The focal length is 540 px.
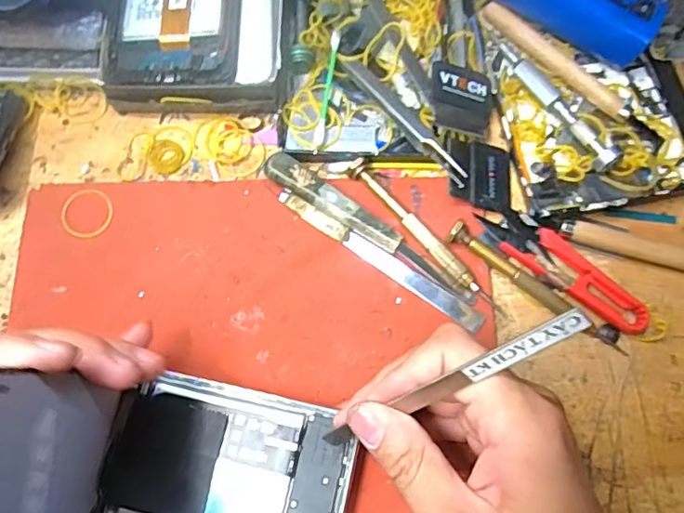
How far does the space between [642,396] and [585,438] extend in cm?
3.8

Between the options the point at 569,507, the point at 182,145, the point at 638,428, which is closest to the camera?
the point at 569,507

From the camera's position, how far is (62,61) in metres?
0.314

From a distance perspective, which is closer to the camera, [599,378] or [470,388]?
[470,388]

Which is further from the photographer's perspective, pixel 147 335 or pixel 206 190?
pixel 206 190

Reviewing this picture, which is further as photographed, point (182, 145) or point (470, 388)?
point (182, 145)

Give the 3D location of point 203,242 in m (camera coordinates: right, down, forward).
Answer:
(-0.076, -0.008, 0.297)

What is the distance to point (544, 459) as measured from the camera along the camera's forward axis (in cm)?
19.2

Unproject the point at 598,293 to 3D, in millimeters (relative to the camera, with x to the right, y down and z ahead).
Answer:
(137, 20, 290)

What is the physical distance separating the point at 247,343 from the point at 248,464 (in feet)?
0.196

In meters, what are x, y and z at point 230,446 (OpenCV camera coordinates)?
(-0.052, 0.089, 0.255)

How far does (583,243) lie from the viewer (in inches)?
11.41

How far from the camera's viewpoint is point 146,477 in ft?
0.842

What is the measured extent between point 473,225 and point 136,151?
7.79 inches

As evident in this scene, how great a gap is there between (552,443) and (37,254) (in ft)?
0.884

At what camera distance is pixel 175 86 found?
0.985ft

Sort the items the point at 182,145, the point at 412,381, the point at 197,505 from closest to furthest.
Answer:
the point at 412,381, the point at 197,505, the point at 182,145

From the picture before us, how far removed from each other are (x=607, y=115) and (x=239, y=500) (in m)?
0.285

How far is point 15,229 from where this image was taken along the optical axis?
0.304 metres

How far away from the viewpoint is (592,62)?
329 millimetres

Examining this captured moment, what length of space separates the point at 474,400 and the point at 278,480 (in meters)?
0.103

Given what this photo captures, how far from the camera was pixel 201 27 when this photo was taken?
0.984 ft

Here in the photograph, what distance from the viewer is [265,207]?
303 millimetres
